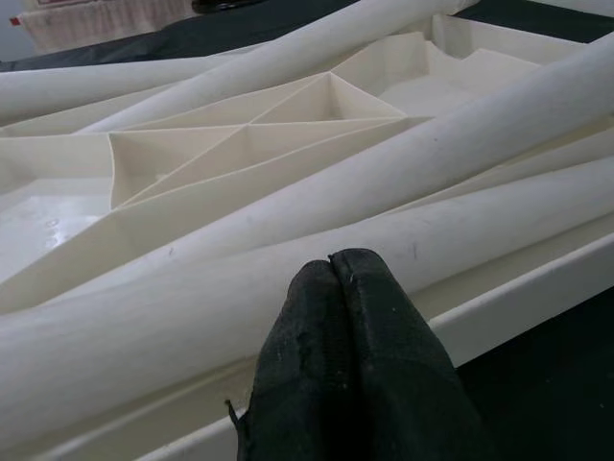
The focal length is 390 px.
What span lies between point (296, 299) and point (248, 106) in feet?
0.756

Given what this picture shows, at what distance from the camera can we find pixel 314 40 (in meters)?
0.313

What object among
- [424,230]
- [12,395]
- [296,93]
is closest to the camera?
[12,395]

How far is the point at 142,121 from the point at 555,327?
27.0cm

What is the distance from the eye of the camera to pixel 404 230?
133 mm

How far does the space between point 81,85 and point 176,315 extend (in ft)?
0.953

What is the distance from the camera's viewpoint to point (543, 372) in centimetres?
14.1

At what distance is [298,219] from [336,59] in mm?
232

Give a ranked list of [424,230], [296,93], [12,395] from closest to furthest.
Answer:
1. [12,395]
2. [424,230]
3. [296,93]

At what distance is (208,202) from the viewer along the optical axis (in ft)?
0.605

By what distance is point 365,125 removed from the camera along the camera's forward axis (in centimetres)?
21.2

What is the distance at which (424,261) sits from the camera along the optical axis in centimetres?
12.9

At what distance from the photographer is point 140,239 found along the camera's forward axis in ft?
0.584

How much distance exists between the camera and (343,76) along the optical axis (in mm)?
310

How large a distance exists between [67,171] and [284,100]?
0.547ft

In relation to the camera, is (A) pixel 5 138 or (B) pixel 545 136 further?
(A) pixel 5 138

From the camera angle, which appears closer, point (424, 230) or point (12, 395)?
point (12, 395)

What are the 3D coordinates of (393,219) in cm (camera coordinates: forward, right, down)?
(13.8, 2.9, -0.4)

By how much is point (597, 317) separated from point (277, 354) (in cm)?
14.7

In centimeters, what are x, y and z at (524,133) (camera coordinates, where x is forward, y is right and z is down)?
(15.8, 8.7, -4.0)

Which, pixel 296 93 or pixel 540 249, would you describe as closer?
pixel 540 249

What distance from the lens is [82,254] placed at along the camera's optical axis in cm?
16.7

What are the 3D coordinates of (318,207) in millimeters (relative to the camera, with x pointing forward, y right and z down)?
(141, 2, -8)
